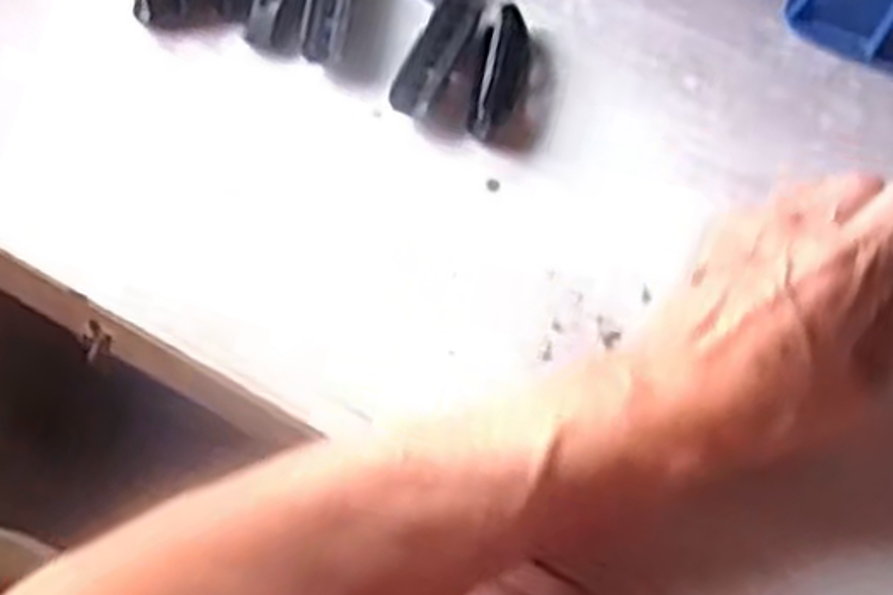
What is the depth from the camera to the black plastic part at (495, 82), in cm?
54.5
